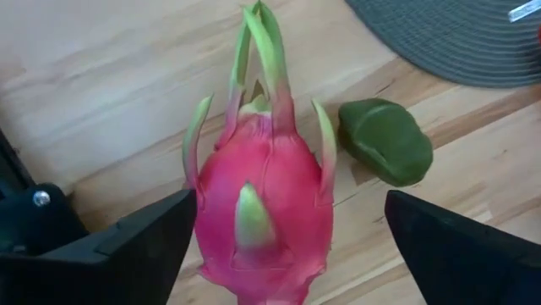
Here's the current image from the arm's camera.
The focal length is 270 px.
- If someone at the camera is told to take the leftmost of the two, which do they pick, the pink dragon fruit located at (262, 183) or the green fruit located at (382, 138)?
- The pink dragon fruit
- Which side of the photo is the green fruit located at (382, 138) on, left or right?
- Right
